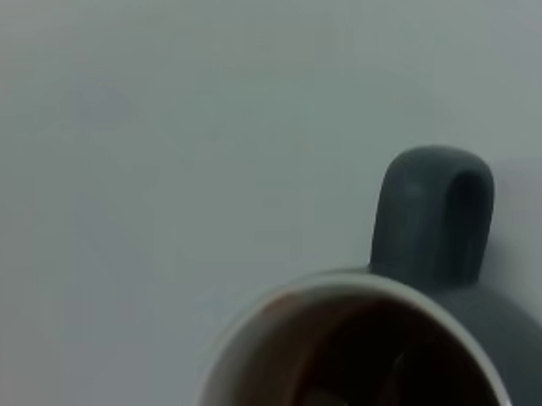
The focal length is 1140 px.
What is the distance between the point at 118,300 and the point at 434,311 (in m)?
0.154

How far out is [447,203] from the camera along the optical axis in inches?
11.20

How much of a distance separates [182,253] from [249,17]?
0.083m

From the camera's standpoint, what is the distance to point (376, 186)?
1.174 ft

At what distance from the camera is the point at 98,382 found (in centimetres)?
38.5

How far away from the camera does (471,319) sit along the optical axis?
268mm

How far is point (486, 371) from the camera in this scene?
0.252m

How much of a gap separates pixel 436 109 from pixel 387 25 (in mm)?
32

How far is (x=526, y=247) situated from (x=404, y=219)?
0.072m

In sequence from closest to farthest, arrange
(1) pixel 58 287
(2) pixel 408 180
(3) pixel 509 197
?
(2) pixel 408 180 → (3) pixel 509 197 → (1) pixel 58 287

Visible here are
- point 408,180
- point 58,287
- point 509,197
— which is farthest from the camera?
point 58,287

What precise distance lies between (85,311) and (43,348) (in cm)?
2.0

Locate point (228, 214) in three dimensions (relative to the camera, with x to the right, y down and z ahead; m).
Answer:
(-0.014, 0.004, 0.376)

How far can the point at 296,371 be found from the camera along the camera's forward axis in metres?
0.317

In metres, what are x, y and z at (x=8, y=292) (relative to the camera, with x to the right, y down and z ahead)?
(-0.094, 0.032, 0.404)

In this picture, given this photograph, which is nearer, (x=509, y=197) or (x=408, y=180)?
(x=408, y=180)

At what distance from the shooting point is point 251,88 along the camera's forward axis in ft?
1.243

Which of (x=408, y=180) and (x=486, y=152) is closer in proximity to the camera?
(x=408, y=180)

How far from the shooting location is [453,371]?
329 millimetres

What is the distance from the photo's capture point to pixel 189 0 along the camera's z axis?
1.288 ft

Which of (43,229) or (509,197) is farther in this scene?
(43,229)

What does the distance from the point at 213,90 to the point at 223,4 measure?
0.030 metres

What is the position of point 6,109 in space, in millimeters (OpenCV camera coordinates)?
(-98, -35, 415)
